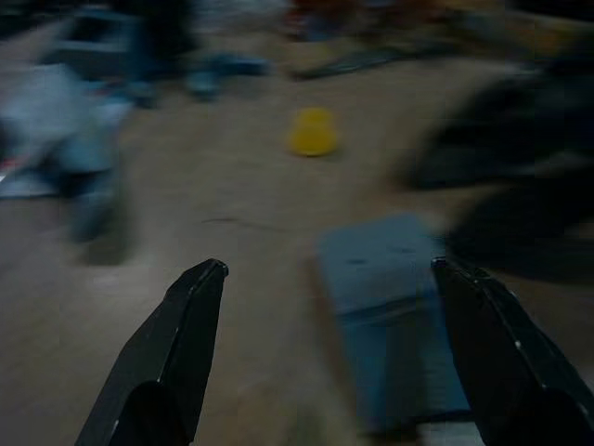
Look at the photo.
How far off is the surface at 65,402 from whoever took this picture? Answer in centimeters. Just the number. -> 13.2
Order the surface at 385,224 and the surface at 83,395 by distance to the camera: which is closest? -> surface at 83,395
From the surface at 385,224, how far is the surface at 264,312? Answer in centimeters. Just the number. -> 6.5
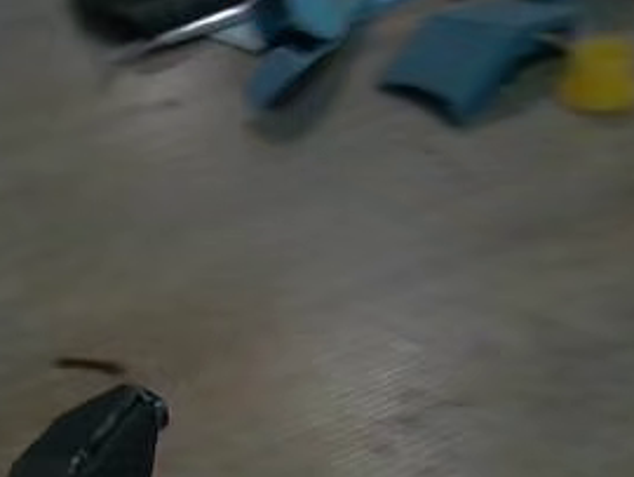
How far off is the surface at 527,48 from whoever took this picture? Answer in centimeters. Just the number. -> 37.0
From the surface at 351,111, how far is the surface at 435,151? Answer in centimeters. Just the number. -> 4.7
